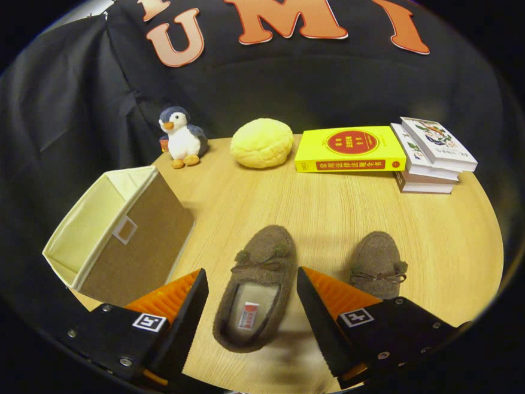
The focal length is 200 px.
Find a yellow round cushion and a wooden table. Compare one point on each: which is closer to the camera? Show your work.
Yellow round cushion: at (262, 143), depth ≈ 45.0 cm
Wooden table: at (329, 208), depth ≈ 36.6 cm
Depths: 36.6 < 45.0
Closer to the camera: wooden table
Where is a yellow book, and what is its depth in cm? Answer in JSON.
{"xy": [350, 148], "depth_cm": 41.5}
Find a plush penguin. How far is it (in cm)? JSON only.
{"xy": [182, 138], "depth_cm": 57.2}
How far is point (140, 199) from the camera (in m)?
0.261
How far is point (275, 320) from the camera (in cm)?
18.1
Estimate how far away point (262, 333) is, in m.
0.166
